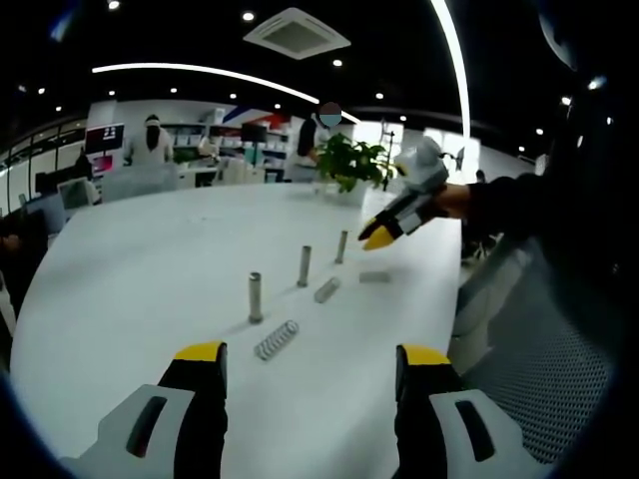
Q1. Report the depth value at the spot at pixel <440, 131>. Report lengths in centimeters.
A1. about 374.7 cm

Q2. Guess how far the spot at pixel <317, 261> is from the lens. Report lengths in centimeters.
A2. about 37.5 cm

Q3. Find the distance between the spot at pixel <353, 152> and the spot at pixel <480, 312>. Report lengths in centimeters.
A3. about 80.3 cm

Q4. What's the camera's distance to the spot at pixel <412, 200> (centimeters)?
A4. about 32.2 cm

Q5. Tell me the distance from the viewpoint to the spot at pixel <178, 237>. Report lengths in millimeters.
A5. about 390 mm

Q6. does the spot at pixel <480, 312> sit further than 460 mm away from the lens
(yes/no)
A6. no

